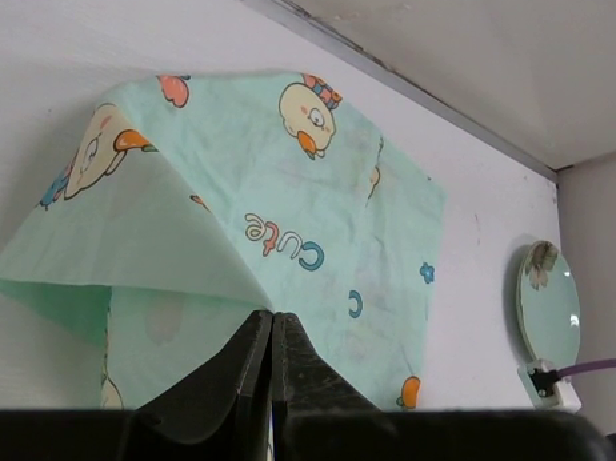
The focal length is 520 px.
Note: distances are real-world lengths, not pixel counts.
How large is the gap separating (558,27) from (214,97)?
39.0 cm

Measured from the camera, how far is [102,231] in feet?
0.862

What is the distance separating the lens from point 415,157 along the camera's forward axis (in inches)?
24.48

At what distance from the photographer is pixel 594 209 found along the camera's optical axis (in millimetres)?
909

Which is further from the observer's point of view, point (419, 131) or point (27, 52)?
point (419, 131)

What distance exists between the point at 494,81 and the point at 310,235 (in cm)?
36.4

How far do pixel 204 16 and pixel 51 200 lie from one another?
0.756ft

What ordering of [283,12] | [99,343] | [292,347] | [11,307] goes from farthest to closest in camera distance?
[283,12]
[99,343]
[11,307]
[292,347]

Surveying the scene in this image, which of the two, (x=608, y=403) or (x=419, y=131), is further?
(x=608, y=403)

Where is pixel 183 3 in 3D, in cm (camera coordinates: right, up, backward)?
(-10.2, 18.5, -43.3)

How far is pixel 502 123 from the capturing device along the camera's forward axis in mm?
783

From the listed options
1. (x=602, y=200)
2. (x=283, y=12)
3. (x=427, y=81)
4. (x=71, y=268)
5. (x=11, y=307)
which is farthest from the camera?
(x=602, y=200)

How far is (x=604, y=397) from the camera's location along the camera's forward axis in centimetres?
82.9

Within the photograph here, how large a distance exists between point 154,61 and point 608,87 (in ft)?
1.932

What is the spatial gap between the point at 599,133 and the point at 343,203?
52.5 cm

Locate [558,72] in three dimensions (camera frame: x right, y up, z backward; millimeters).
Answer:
(308, 194, -663)

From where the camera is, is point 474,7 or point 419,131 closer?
point 474,7

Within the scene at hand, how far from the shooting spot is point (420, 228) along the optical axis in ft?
1.971

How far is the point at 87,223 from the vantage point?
0.269m

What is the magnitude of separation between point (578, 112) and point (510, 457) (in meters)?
0.837

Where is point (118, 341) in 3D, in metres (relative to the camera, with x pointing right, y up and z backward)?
(-0.098, -0.058, -0.263)

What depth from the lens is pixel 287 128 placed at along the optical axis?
0.487 meters

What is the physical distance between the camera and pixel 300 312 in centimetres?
45.1
